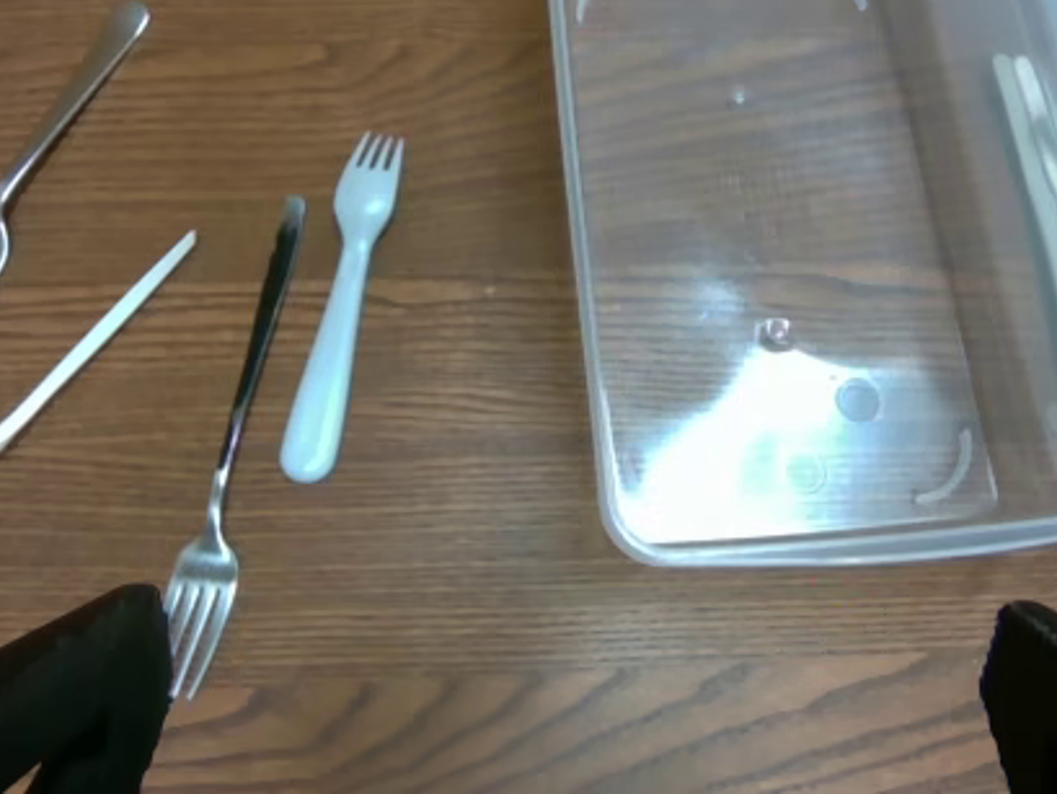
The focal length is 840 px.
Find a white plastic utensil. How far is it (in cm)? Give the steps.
Pixel: (363, 203)
Edges: (300, 482), (379, 134)
Apparent size = √((379 − 300)² + (482 − 134)²) = 357 px
True size ≈ 15.8 cm
Distance from the camera = focal length × true size ÷ apparent size = 840 × 15.8 ÷ 357 = 37.2 cm
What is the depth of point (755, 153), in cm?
38.9
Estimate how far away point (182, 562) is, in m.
0.316
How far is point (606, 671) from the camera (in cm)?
31.2
